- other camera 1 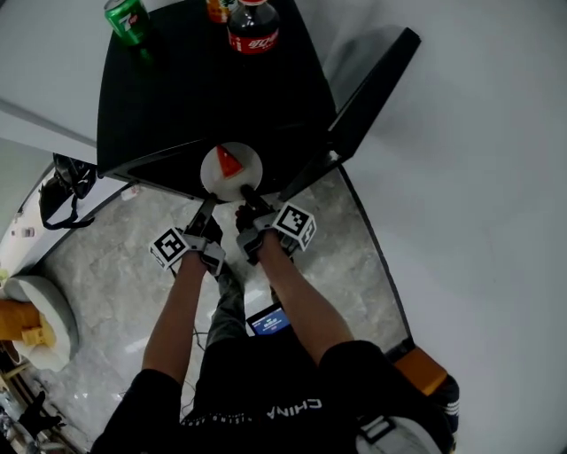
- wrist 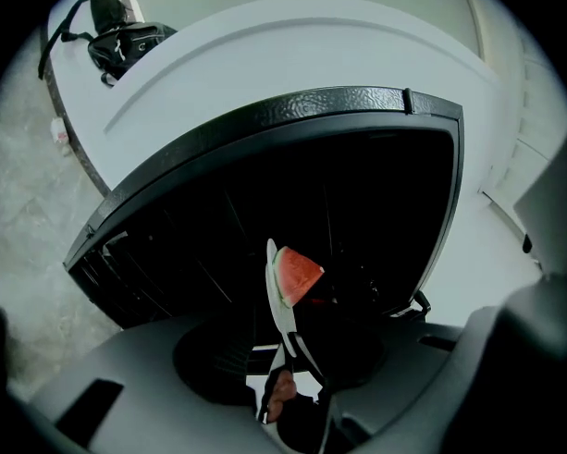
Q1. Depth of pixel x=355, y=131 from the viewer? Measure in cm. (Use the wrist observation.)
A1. 8.3cm

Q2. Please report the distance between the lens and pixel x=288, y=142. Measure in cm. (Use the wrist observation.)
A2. 8.9cm

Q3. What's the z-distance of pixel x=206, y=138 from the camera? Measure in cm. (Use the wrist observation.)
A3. 8.3cm

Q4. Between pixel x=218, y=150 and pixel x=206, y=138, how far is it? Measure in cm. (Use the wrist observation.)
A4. 1.3cm

